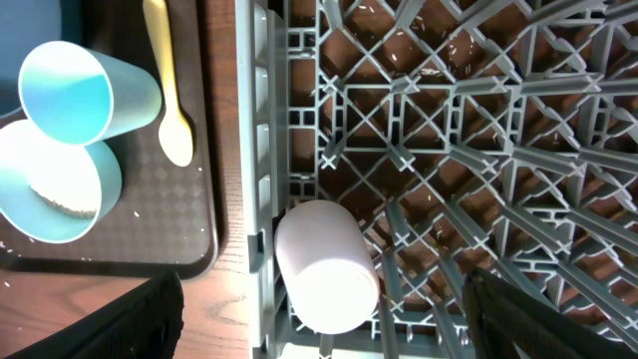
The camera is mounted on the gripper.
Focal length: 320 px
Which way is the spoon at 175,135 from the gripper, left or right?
left
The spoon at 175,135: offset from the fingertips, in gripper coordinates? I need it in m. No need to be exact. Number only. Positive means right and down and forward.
-0.14, 0.02, 0.23
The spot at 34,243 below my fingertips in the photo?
No.
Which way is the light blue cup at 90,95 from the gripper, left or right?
left
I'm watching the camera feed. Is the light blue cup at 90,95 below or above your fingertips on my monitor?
Above.
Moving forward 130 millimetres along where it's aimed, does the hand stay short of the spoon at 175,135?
Yes.
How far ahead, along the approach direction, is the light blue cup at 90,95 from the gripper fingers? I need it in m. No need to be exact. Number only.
0.22
